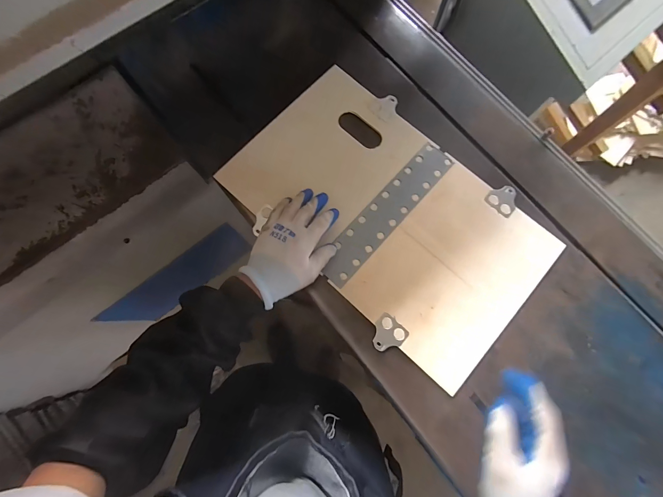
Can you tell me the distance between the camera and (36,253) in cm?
50.5

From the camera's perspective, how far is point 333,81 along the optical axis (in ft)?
1.82

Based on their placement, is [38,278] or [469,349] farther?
[38,278]

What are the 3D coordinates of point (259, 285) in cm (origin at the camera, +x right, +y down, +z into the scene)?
(-9.5, 4.8, 40.0)

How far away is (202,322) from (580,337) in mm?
556

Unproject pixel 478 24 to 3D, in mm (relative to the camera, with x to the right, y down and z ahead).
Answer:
(372, -566, 764)

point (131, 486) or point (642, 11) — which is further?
point (642, 11)

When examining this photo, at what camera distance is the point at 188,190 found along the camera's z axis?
2.037ft

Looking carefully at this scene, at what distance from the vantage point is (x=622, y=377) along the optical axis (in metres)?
0.46

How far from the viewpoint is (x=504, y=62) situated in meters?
0.78

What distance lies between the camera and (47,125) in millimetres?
551

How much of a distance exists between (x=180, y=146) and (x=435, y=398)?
58.6 cm

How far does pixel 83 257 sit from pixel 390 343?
577 millimetres

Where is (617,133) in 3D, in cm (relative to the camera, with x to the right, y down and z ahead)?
(159.4, -64.3, 168.6)

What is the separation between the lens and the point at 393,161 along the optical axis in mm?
524

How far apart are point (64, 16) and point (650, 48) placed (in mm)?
1559

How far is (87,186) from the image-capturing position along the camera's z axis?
1.734ft

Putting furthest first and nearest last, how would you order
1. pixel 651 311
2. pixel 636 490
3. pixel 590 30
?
pixel 590 30
pixel 651 311
pixel 636 490

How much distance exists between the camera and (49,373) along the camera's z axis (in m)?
0.90

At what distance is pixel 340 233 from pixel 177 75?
435 mm

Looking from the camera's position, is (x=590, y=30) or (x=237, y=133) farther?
(x=590, y=30)

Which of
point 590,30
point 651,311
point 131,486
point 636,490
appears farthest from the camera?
point 590,30

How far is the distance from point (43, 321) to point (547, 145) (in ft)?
3.57
